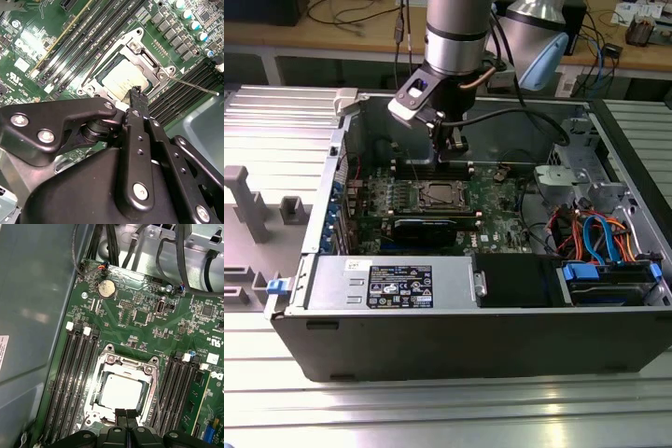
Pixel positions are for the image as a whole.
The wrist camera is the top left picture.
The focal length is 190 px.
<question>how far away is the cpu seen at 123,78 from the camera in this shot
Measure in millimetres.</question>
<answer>206</answer>
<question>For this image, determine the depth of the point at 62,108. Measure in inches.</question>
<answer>3.6</answer>
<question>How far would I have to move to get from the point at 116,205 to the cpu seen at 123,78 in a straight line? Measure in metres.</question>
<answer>0.159</answer>
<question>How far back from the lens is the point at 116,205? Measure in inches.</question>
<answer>2.5</answer>
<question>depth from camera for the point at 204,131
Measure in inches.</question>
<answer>8.1</answer>
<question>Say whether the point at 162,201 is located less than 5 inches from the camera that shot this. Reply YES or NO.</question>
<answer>YES</answer>
